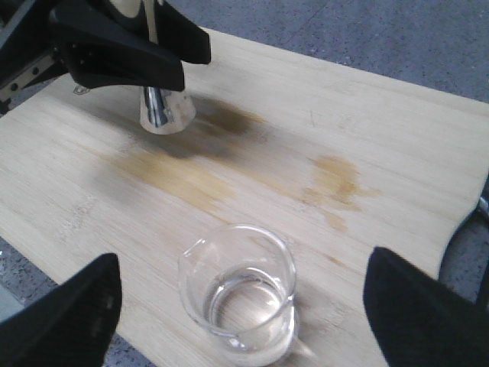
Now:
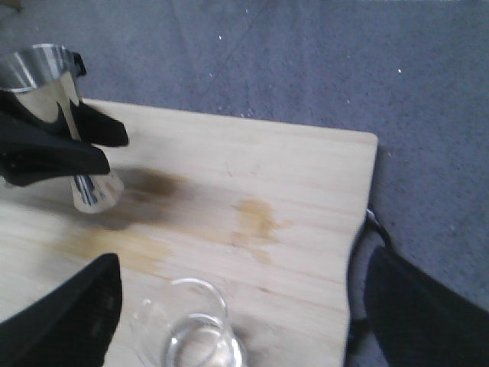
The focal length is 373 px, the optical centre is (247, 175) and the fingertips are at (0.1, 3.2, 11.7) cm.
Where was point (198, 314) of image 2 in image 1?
[254, 268]
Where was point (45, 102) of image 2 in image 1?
out of view
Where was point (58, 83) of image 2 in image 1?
out of view
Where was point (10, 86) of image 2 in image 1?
out of view
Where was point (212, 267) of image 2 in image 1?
[276, 220]
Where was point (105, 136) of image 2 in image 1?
[186, 47]
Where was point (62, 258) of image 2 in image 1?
[117, 175]
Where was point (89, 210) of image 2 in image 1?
[154, 130]
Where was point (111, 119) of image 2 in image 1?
[196, 27]
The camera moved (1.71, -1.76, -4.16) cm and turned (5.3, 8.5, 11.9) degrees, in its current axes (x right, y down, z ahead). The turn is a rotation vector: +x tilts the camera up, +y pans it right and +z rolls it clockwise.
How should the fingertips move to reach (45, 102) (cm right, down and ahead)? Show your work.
Same point in image 1: out of view, so can't triangulate
Estimated depth ≈ 22.2 cm
Right of the camera = (x - centre x) × depth / focal length = (45 - 247) × 22.2 / 373 = -12.0 cm
Down from the camera = (y - centre y) × depth / focal length = (102 - 175) × 22.2 / 373 = -4.3 cm
Offset = (right, down, depth) - fingertips = (-12.0, -4.3, 22.2) - (0.1, 3.2, 11.7) = (-12.1, -7.5, 10.5) cm
Between the fingers? no
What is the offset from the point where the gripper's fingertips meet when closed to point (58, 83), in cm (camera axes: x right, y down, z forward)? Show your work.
Same point in image 1: out of view, so can't triangulate
Estimated depth ≈ 22.0 cm
Right of the camera ≈ -11.0 cm
Down from the camera ≈ -5.3 cm
Offset = (right, down, depth) - fingertips = (-11.0, -5.3, 22.0) - (0.1, 3.2, 11.7) = (-11.1, -8.5, 10.3) cm
Between the fingers? no
